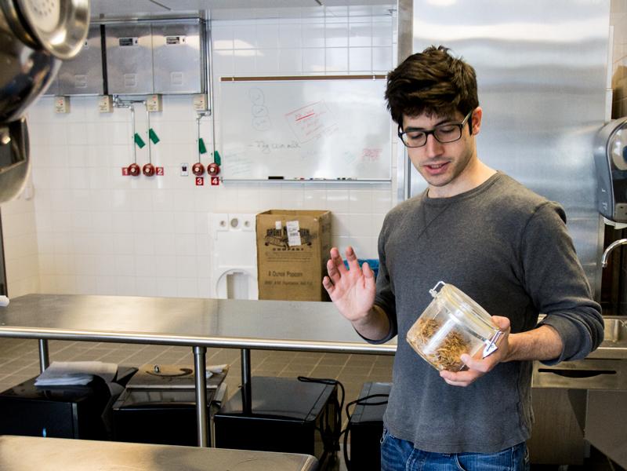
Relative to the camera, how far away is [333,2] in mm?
4586

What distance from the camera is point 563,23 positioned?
2.73 m

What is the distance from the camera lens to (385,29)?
16.7 ft

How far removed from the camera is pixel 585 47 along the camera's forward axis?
108 inches

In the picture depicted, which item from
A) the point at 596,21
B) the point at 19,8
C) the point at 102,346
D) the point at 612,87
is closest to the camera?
the point at 19,8

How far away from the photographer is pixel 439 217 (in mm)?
1491

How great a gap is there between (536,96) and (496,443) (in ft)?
5.93

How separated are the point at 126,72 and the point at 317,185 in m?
1.80

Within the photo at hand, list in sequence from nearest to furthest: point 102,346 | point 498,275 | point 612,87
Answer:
point 498,275 → point 612,87 → point 102,346

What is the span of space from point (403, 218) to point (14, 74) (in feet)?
3.26

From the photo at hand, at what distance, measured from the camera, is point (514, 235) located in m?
1.38

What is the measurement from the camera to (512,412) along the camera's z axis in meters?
1.41

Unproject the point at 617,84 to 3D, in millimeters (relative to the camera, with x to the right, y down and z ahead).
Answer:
(1452, -720, 3168)

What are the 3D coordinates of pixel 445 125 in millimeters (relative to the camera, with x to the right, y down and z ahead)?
(282, -234, 1420)

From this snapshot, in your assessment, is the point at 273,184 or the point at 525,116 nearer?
the point at 525,116

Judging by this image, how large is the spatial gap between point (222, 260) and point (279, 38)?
5.95 feet

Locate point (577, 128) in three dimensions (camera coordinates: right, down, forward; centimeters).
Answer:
(111, -45, 280)

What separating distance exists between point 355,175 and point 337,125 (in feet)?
1.35

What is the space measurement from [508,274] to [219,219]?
414cm

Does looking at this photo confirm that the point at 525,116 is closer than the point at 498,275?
No

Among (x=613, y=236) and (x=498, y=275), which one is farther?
(x=613, y=236)

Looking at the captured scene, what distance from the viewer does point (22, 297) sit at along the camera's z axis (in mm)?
2875

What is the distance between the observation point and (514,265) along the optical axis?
4.56 ft
